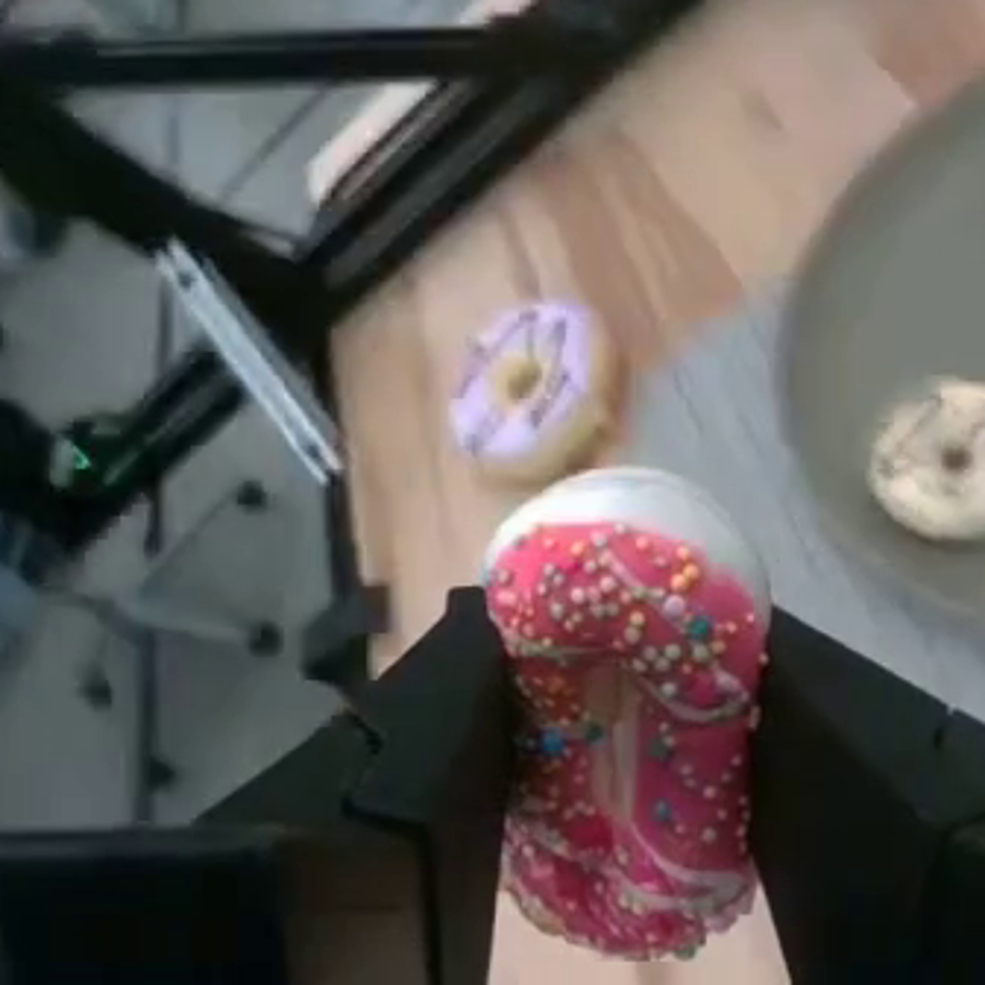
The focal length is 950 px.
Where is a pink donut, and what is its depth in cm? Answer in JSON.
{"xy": [625, 578], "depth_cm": 8.6}
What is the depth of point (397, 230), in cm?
54.9
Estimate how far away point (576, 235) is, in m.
0.467
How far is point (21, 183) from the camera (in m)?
0.459
